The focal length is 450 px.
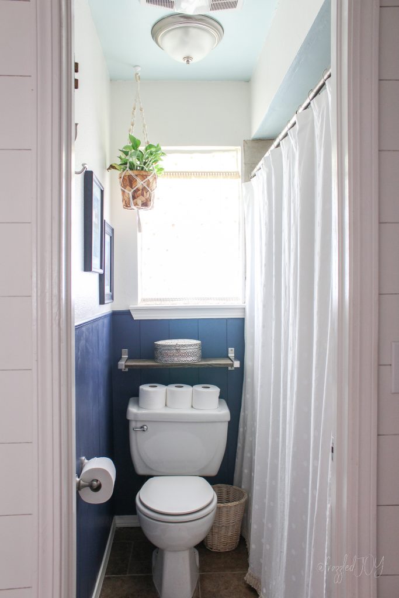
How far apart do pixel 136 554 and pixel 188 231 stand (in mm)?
1754

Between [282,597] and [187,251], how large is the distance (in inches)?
68.8

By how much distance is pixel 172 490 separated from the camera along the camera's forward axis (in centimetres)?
202

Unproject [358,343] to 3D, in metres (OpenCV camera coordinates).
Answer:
(0.31, 0.09, 0.89)

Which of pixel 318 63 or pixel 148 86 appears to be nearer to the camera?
pixel 318 63

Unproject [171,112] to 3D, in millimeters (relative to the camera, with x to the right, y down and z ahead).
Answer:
(-161, -1069, 2572)

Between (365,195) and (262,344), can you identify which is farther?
(262,344)

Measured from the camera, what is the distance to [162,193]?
2652mm

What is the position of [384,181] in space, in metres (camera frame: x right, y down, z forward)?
(0.37, -0.23, 0.89)

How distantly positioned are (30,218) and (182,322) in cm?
174

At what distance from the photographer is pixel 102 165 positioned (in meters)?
2.22

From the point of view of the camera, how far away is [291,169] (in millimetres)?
1624

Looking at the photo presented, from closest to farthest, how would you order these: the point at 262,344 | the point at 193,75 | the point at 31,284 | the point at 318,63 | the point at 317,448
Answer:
the point at 31,284 → the point at 317,448 → the point at 318,63 → the point at 262,344 → the point at 193,75

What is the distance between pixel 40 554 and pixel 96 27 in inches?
80.7

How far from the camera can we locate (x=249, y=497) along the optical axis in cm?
236

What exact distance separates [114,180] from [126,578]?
2.02 meters

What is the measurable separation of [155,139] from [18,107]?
1.80 metres

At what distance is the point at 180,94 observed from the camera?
2570 millimetres

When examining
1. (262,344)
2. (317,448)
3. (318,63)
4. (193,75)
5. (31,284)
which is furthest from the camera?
(193,75)

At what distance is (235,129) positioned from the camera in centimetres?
260

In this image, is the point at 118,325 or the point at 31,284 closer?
the point at 31,284

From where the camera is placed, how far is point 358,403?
891 mm

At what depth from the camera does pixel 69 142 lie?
92 cm
